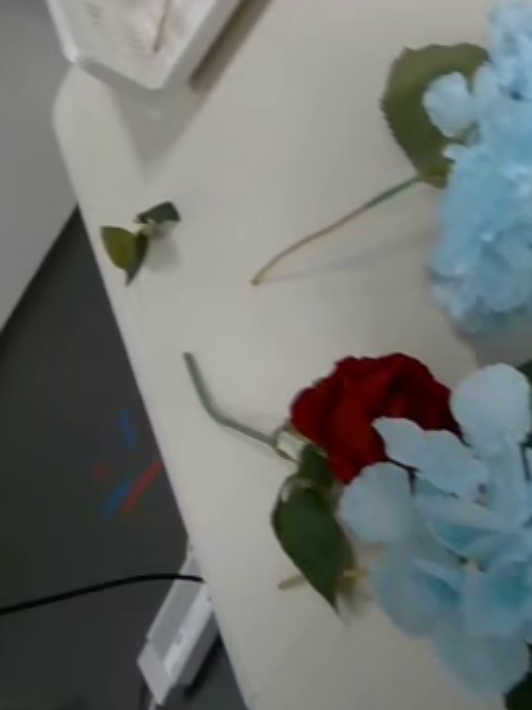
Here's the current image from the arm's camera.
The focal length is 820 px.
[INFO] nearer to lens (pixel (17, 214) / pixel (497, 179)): Pixel (497, 179)
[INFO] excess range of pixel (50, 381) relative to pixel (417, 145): 225 cm
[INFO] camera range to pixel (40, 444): 272 cm
